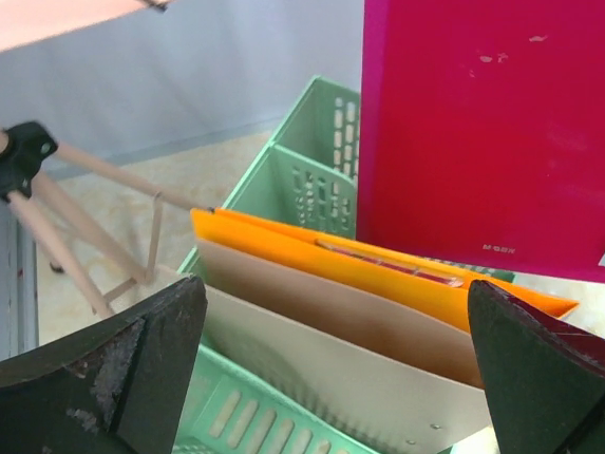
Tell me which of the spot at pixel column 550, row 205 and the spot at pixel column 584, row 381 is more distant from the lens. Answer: the spot at pixel column 550, row 205
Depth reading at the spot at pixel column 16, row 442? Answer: 6.4 cm
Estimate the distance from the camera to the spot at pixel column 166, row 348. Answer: 11.8 cm
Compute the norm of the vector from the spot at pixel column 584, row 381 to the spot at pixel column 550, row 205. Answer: 26.9 cm
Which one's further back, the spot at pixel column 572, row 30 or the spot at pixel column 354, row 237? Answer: the spot at pixel column 354, row 237
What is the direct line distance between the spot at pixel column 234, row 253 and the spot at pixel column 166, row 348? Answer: 18.7 cm
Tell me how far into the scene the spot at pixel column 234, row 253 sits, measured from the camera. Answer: 30.4 cm
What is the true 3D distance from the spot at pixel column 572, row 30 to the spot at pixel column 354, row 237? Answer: 23.2 cm
